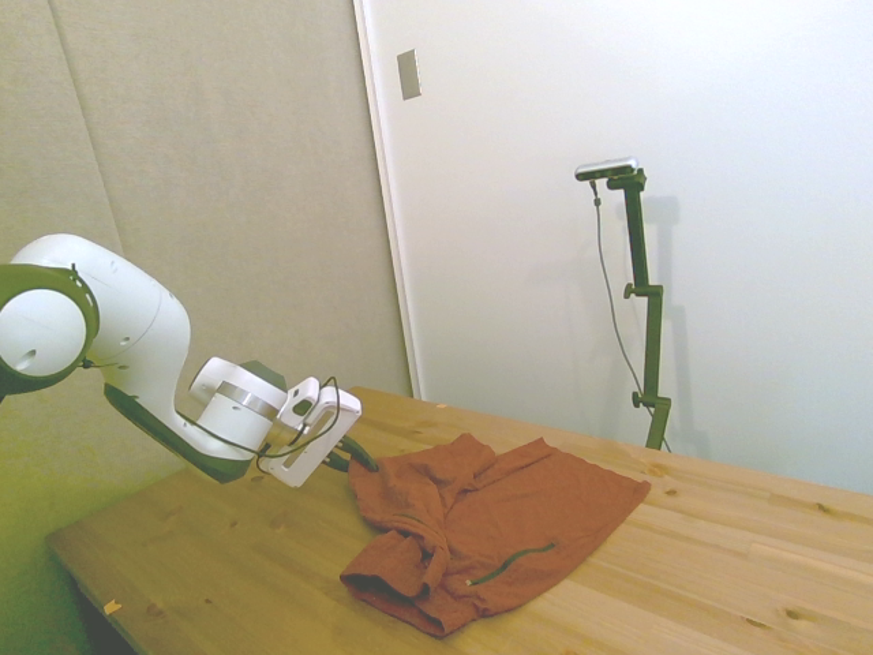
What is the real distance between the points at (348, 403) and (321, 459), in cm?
12.3
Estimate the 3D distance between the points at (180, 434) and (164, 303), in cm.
18.4
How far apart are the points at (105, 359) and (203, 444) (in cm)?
19.2
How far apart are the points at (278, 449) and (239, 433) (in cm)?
17.5
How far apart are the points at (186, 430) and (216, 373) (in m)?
0.145
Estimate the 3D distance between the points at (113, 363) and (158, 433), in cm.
11.6
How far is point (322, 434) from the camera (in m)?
0.921
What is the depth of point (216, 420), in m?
0.755
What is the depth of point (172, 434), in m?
0.672
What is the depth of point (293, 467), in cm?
93.9
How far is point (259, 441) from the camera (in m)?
0.785
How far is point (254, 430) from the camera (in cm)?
77.0
